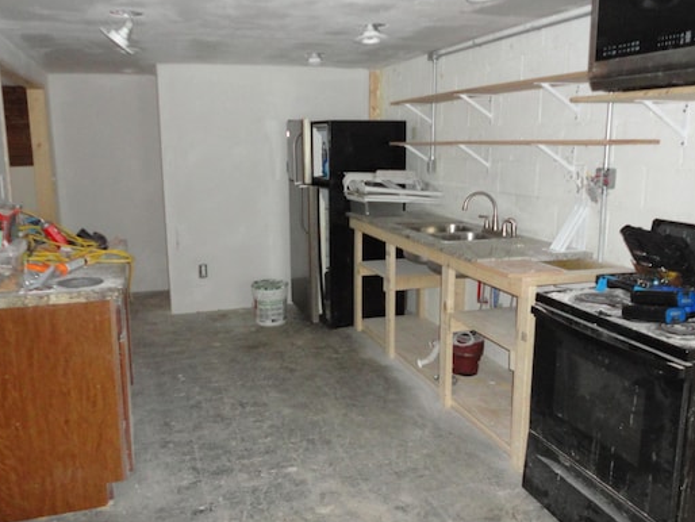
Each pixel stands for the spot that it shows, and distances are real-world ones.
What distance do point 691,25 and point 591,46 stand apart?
0.45m

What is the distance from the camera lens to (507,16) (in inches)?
127

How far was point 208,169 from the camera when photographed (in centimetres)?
522

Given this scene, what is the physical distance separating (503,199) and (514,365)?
1.35m

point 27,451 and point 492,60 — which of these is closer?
point 27,451

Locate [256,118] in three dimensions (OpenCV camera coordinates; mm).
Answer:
(-801, -1252, 5273)

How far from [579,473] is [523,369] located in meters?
0.53

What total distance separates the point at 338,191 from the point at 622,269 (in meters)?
2.38

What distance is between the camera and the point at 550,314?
91.6 inches

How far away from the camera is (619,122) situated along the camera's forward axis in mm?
2818

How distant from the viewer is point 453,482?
2634mm

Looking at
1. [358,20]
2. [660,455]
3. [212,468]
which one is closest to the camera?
[660,455]

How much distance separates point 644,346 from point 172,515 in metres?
1.88

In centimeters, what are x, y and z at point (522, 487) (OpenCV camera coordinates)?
(75, 98, 257)

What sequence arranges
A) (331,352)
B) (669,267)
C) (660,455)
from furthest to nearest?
1. (331,352)
2. (669,267)
3. (660,455)

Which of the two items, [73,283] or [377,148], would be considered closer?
[73,283]

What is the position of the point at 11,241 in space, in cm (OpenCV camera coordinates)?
(-145, -8, 259)

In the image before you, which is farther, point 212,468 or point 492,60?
point 492,60

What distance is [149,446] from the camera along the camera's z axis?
2.96 meters

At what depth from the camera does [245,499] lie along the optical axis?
2507 mm

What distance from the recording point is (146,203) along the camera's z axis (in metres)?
5.94

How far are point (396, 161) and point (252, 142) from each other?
1.33 m

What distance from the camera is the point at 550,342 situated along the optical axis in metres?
2.34
